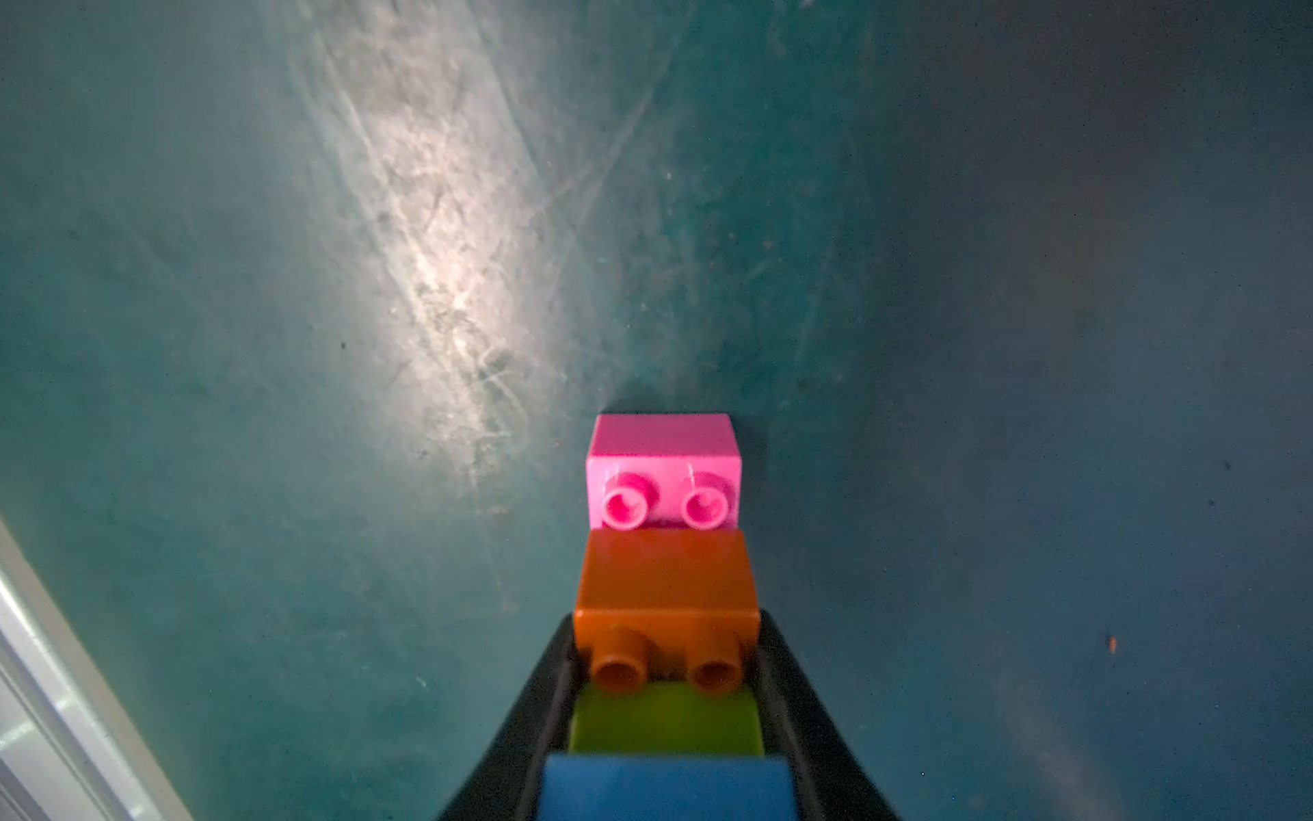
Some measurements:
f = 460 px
<question>is the lego located at [663, 460] over 0.01 m wide
True or false?</question>
<answer>true</answer>
<question>what is distance between the lego located at [663, 460] and the lime green brick located at [667, 720]</question>
<answer>0.040 m</answer>
<question>How far is the lego located at [663, 460] from where the picture was taken?</question>
<answer>0.090 m</answer>
